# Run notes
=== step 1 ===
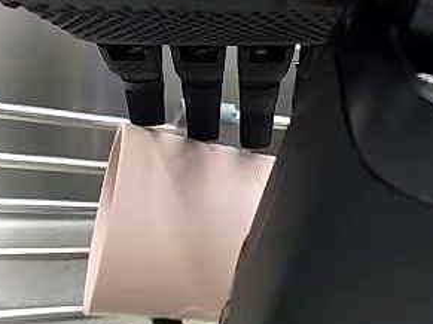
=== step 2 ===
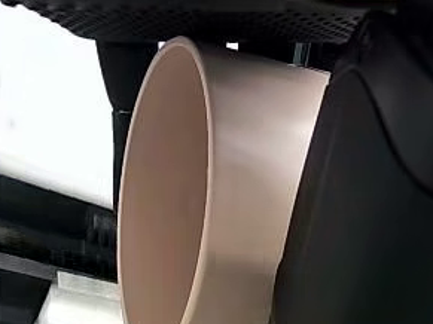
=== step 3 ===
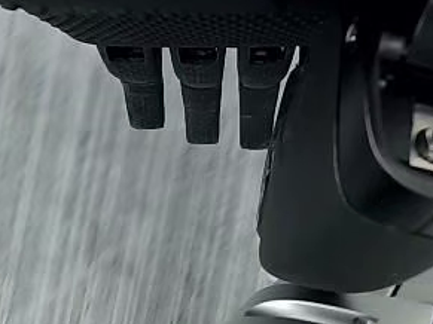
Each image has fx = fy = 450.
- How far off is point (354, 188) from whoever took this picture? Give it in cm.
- 6.9 cm
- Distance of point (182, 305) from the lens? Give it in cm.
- 64.6 cm
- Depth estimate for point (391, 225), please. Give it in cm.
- 7.2 cm
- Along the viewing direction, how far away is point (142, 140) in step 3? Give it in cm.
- 61.9 cm
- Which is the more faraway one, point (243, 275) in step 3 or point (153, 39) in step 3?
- Point (243, 275) in step 3
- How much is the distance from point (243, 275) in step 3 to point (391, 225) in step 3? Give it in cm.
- 58.0 cm
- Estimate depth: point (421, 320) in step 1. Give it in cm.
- 7.5 cm
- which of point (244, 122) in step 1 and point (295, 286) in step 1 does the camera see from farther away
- Point (244, 122) in step 1
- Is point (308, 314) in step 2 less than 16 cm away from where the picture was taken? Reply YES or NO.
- YES
